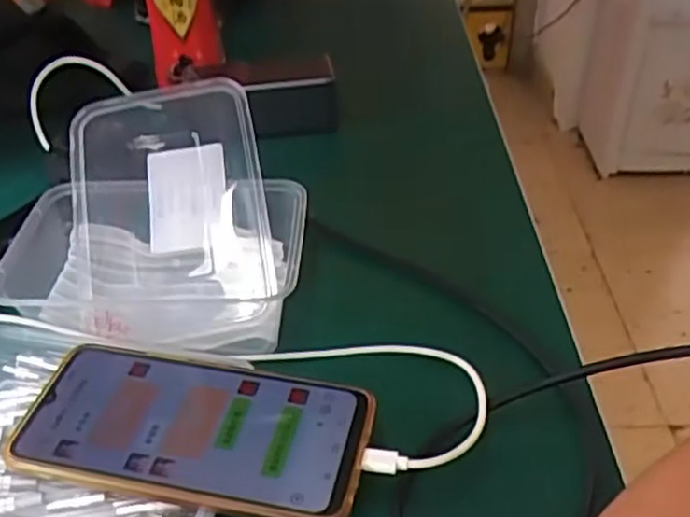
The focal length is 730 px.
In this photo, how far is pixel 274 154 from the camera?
0.682 meters

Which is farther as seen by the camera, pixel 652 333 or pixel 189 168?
pixel 652 333

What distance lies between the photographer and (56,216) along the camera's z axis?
0.479m

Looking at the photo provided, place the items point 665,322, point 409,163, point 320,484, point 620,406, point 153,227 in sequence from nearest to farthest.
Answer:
point 320,484 → point 153,227 → point 409,163 → point 620,406 → point 665,322

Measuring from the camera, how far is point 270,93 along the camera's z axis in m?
0.644

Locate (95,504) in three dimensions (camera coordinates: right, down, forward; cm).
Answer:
(-11.4, 11.3, 33.7)

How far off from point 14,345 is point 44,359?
0.022 m

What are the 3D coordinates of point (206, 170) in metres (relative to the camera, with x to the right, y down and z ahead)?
(-0.091, -0.058, 0.483)

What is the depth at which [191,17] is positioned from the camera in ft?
2.237

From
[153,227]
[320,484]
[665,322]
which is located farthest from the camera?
[665,322]

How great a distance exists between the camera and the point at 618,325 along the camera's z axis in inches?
60.71

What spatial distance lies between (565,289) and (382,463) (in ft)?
4.406

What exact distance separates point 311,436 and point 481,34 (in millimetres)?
2358

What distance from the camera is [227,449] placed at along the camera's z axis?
0.341 meters

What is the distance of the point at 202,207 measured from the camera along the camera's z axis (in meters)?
0.478

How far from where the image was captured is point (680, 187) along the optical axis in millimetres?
1926

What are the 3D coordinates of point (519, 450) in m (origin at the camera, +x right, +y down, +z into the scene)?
(0.093, 0.102, 0.389)

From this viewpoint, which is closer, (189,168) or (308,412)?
(308,412)

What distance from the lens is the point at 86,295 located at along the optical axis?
475 mm

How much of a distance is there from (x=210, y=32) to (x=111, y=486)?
474 millimetres

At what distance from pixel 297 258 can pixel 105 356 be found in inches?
4.51

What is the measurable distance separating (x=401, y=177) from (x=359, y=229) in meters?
0.079

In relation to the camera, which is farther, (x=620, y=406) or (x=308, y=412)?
(x=620, y=406)
